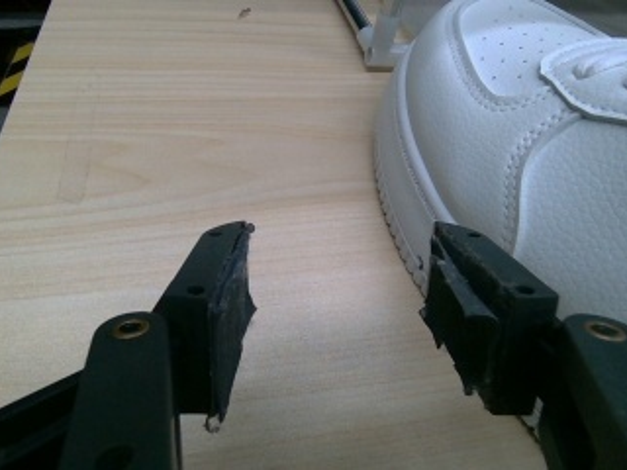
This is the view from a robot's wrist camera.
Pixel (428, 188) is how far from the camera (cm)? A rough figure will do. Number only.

14

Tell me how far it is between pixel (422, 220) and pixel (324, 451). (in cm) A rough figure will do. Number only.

8

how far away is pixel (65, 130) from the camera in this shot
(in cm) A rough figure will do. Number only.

18

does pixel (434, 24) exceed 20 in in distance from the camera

No.

